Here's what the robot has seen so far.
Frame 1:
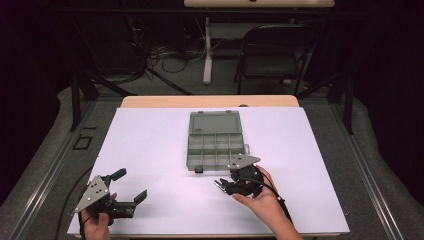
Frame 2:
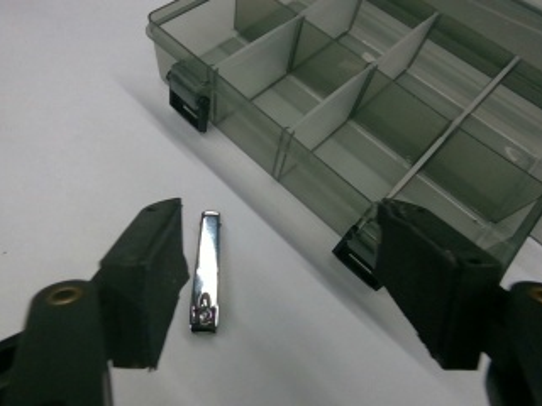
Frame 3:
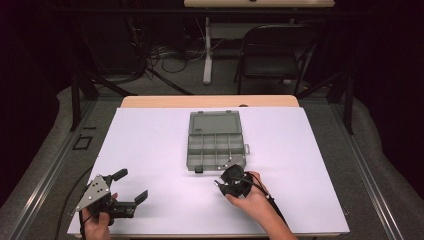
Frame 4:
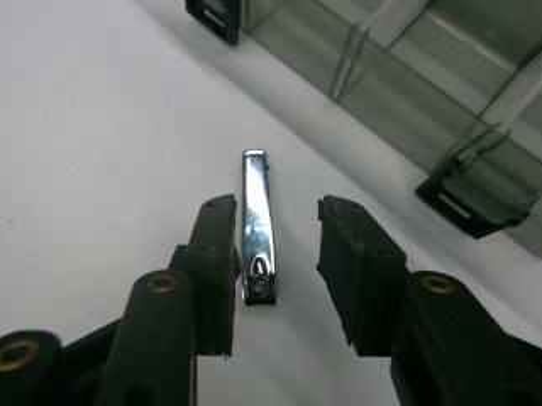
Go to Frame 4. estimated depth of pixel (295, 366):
12.3 centimeters
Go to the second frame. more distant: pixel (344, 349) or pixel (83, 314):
pixel (344, 349)
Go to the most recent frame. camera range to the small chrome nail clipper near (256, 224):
12.2 centimeters
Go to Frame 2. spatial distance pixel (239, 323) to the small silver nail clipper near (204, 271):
2.8 centimeters
